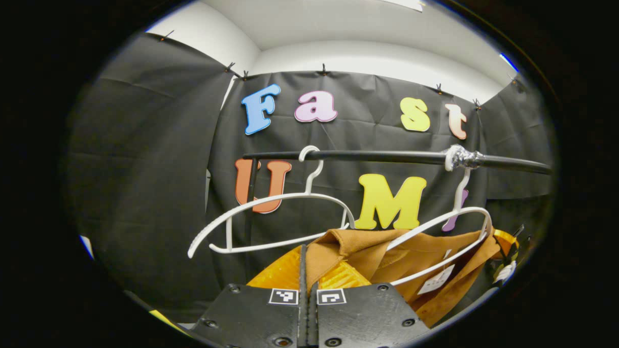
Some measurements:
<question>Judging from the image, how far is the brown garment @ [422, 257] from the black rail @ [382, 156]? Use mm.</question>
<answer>163</answer>
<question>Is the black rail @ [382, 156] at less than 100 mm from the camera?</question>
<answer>no</answer>
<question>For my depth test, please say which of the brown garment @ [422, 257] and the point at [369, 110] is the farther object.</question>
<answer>point at [369, 110]</answer>
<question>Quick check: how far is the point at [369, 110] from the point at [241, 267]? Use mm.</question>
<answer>1173</answer>
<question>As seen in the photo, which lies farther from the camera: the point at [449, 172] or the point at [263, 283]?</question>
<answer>point at [449, 172]</answer>
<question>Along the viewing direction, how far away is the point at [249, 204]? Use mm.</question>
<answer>188</answer>
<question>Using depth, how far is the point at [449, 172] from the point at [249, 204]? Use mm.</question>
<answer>906</answer>
